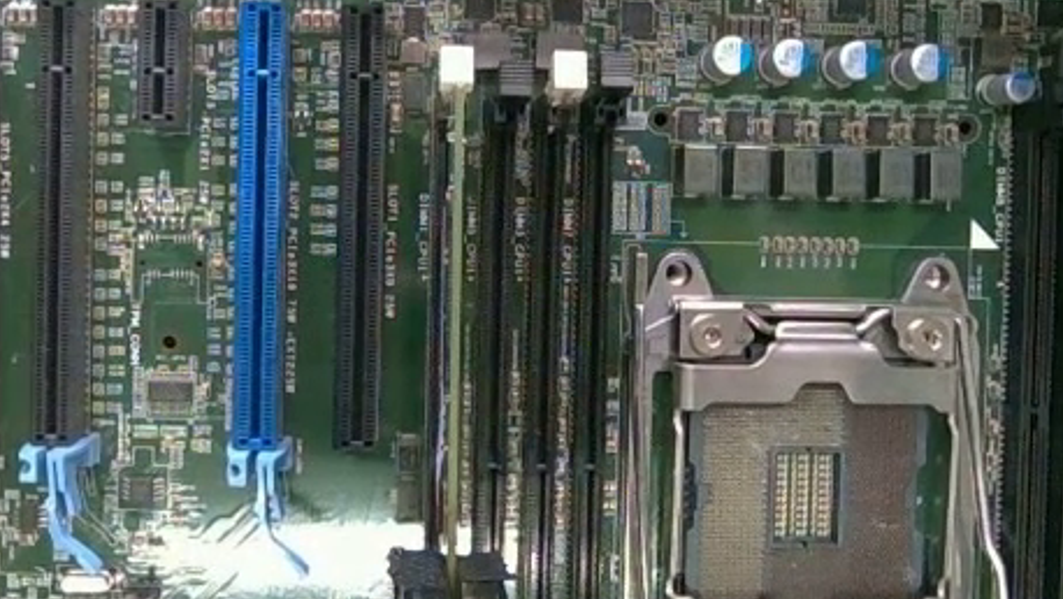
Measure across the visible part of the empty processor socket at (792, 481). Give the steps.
True size ≈ 7.4 cm
Edge pixels: (633, 476), (978, 488)
Size in the image = √((978 − 633)² + (488 − 476)²) = 345 px
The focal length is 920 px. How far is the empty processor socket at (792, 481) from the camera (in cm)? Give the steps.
Distance from the camera = focal length × true size ÷ size in the image = 920 × 7.4 ÷ 345 = 19.7 cm
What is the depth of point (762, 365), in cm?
18.8
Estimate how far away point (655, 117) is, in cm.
19.4
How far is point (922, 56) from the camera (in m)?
0.187
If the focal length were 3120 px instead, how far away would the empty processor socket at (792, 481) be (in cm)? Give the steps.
Distance from the camera = focal length × true size ÷ size in the image = 3120 × 7.4 ÷ 345 = 66.9 cm
